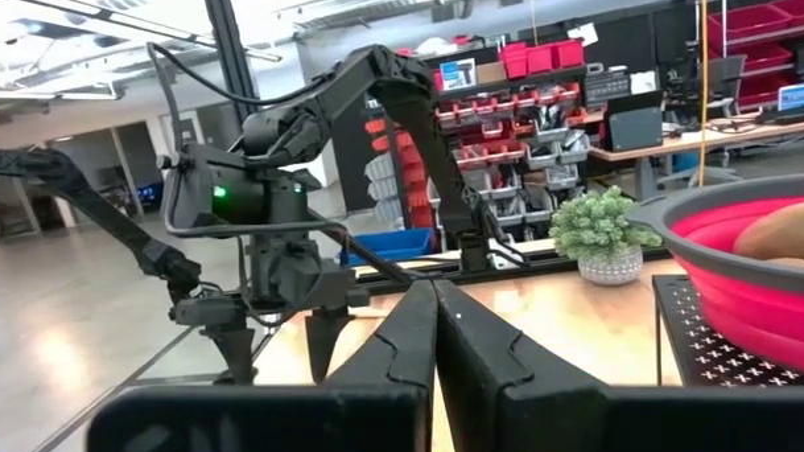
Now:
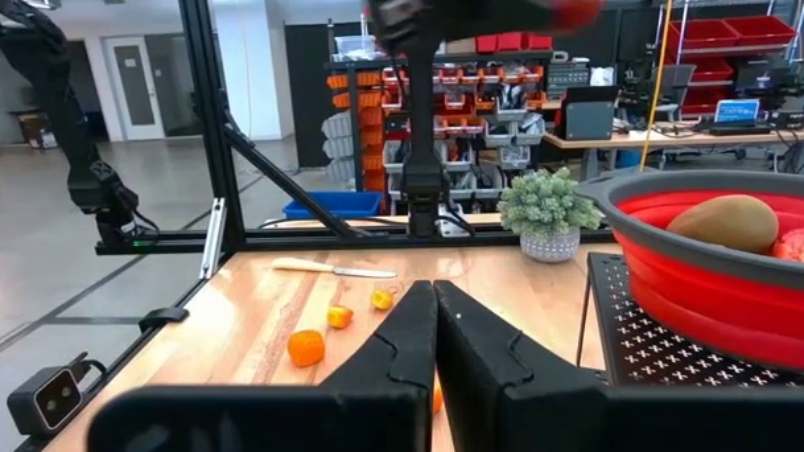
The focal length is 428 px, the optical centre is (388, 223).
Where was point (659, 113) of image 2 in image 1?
[712, 110]
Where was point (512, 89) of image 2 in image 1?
[549, 109]
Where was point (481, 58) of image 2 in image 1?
[513, 84]
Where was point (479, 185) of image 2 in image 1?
[529, 209]
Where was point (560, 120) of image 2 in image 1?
[605, 133]
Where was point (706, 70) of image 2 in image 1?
[759, 58]
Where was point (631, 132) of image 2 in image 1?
[684, 135]
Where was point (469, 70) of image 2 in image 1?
[503, 97]
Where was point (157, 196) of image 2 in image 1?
[221, 254]
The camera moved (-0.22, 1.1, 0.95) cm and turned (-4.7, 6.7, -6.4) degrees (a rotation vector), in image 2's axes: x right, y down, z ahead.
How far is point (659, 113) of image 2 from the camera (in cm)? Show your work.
Match in image 1: (712, 110)
Lens distortion: small
Corrected for the turn = (712, 110) rotated by (4.7, -6.7, 6.4) degrees = (657, 114)
Parallax in x = 657 - 659 = -2 px, too small to triangulate
Depth ≈ 335.9 cm
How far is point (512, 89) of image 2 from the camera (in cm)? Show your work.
Match in image 1: (549, 109)
Lens distortion: small
Corrected for the turn = (549, 109) rotated by (4.7, -6.7, 6.4) degrees = (510, 92)
Parallax in y = 92 - 89 = 3 px, too small to triangulate
Depth ≈ 220.7 cm
